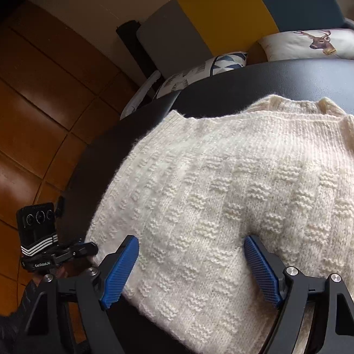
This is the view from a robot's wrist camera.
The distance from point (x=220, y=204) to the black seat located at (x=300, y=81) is 23 cm.
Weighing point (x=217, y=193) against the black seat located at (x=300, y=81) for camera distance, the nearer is point (x=217, y=193).
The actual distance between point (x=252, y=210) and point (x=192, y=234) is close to 5 cm.
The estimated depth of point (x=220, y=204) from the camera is 13 cm.
